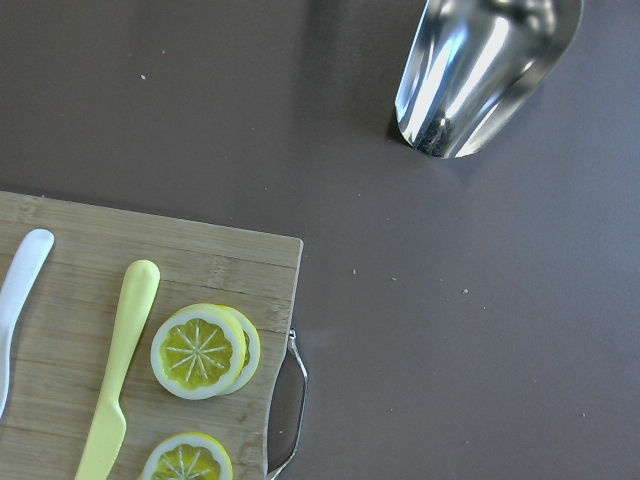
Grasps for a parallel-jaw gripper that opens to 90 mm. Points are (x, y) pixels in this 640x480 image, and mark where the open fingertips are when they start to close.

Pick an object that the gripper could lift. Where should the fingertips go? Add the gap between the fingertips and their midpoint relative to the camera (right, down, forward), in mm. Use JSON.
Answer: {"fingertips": [[167, 299], [248, 402]], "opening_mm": 86, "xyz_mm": [-74, 74, 304]}

